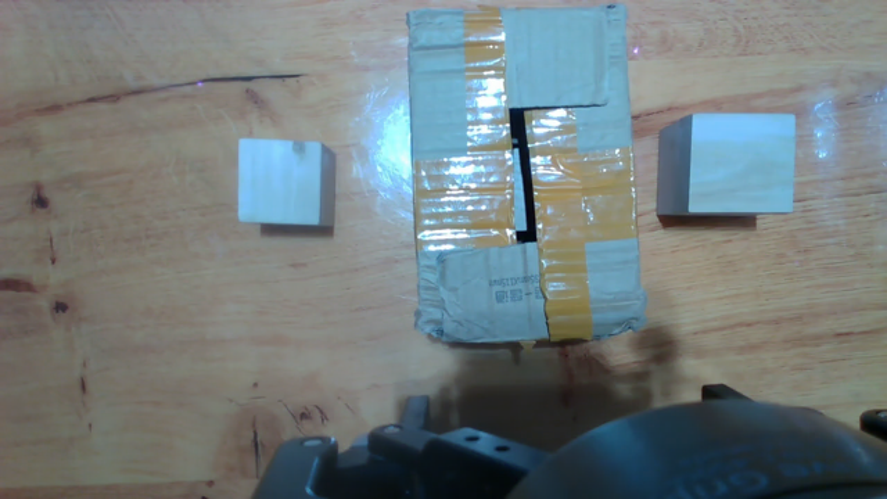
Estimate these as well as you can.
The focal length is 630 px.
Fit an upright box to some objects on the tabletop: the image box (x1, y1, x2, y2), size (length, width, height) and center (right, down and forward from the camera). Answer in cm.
1. white wooden cube: [657, 114, 796, 215]; [6.4, 5.7, 6.1]; [17.2, -5.0, 39.2] cm
2. white wooden cube: [238, 139, 335, 227]; [5.2, 5.0, 4.9]; [-9.6, -4.1, 40.3] cm

